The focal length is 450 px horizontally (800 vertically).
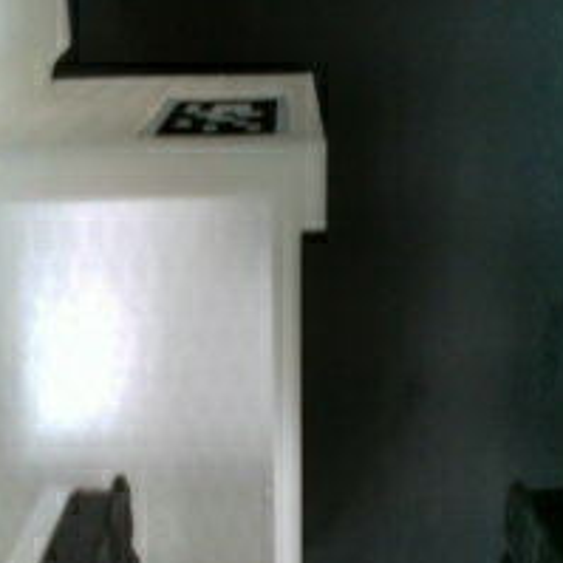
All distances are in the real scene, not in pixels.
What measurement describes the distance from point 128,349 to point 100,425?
0.053 ft

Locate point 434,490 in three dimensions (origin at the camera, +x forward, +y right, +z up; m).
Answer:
(0.129, 0.044, -0.034)

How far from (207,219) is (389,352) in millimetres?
52

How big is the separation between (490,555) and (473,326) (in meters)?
0.044

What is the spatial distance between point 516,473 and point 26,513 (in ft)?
0.463

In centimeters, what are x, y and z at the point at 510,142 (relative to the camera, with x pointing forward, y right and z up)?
(10.8, 5.5, 1.9)

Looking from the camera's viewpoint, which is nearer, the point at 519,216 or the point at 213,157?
the point at 213,157

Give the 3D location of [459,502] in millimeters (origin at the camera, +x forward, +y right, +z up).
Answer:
(130, 52, -36)

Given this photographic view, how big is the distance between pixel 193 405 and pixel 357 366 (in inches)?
1.78

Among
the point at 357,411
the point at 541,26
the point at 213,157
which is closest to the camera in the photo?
the point at 213,157

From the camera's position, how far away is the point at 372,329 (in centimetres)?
11.8

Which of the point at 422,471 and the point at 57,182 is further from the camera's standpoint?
the point at 422,471

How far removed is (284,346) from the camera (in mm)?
73

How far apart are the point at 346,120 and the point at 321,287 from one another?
0.082ft

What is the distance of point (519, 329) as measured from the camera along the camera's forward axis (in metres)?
0.118

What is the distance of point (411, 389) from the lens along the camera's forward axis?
0.400ft

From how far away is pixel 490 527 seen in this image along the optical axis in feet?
0.431

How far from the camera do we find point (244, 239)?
113 millimetres

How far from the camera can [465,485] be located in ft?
0.421

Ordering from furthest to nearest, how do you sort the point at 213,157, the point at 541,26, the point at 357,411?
the point at 357,411 → the point at 541,26 → the point at 213,157

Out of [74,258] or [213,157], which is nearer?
[213,157]

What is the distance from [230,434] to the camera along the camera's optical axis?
0.410 ft

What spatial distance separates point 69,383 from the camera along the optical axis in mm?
122
